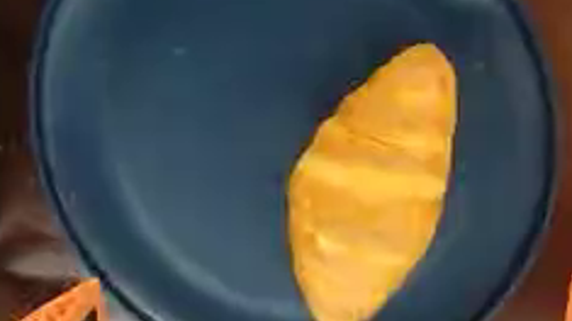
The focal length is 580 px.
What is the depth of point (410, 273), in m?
0.289
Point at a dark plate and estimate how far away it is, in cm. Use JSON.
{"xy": [212, 20], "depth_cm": 27.5}
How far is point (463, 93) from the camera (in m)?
0.260
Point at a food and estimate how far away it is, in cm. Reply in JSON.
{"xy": [366, 193], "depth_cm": 24.3}
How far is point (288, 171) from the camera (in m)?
0.290
